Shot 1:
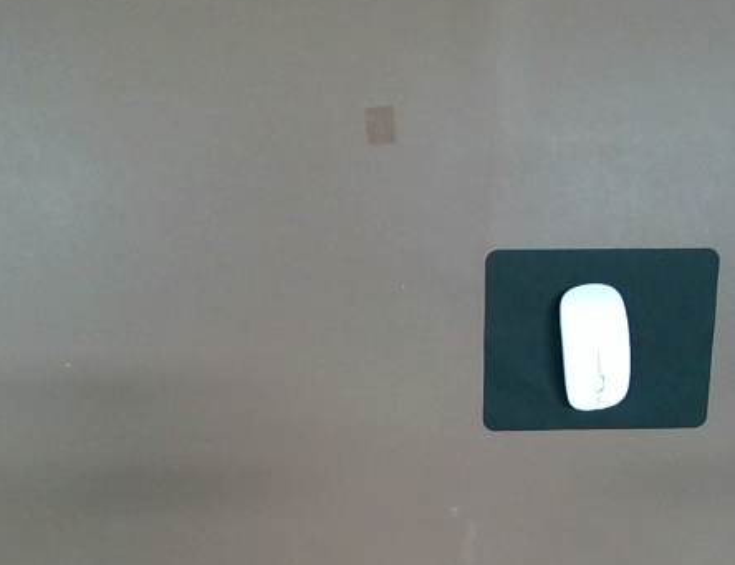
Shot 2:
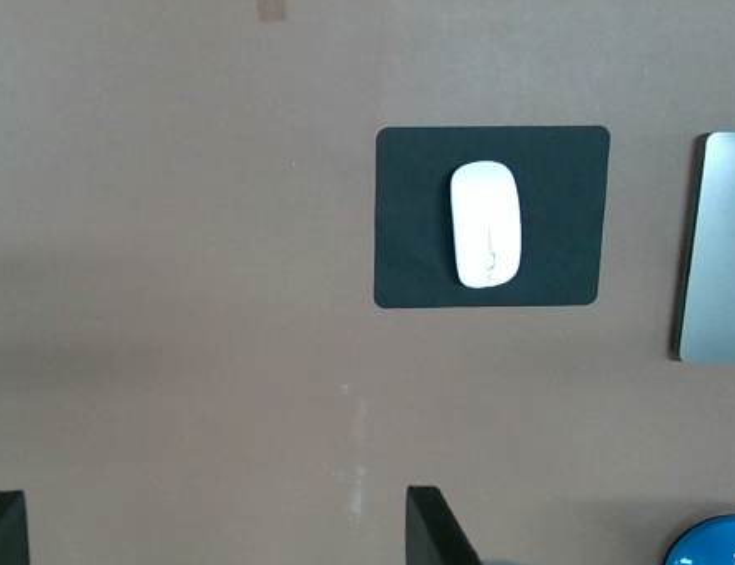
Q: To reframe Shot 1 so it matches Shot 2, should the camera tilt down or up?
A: down
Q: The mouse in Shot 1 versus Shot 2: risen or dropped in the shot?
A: dropped
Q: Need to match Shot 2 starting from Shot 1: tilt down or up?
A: down
